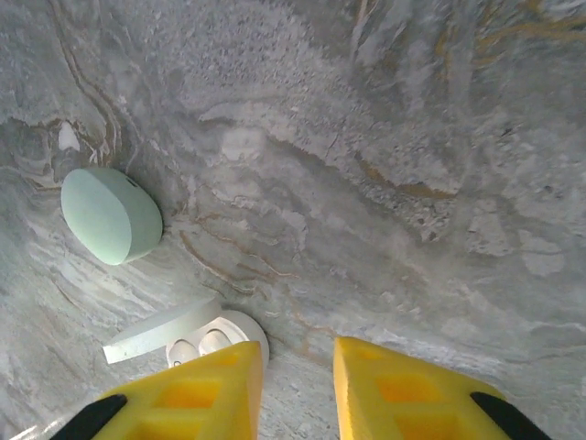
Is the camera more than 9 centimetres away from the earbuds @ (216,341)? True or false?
True
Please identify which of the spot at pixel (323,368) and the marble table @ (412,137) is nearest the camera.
The marble table @ (412,137)
